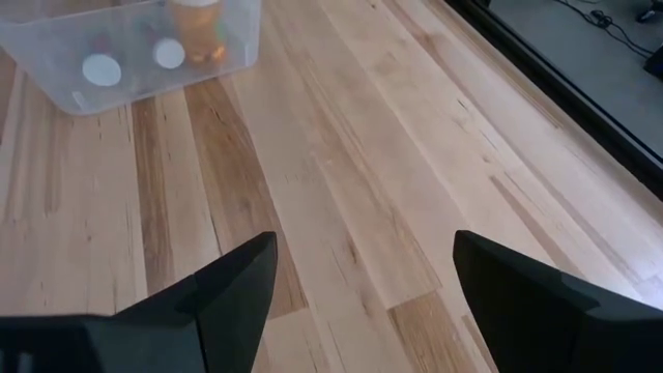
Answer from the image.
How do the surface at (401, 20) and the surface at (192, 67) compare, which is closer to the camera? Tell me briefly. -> The surface at (192, 67) is the nearer one.
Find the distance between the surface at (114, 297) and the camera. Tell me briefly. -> About 0.194 m from the camera.
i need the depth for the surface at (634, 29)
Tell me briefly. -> Roughly 2.516 m.
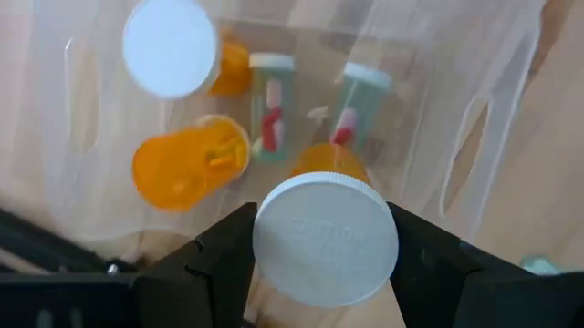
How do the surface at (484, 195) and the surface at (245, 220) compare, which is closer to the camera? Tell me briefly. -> The surface at (245, 220) is the nearer one.
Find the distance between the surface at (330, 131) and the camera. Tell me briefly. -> About 0.199 m from the camera.
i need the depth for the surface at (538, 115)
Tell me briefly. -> Roughly 0.178 m.
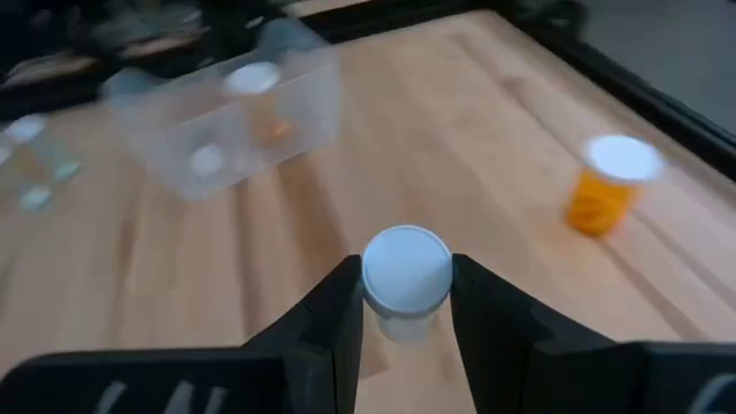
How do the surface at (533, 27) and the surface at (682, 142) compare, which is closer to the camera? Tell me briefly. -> The surface at (682, 142) is the nearer one.
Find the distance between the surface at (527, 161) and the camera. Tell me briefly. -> About 0.341 m from the camera.
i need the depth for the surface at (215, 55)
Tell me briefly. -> Roughly 0.484 m.
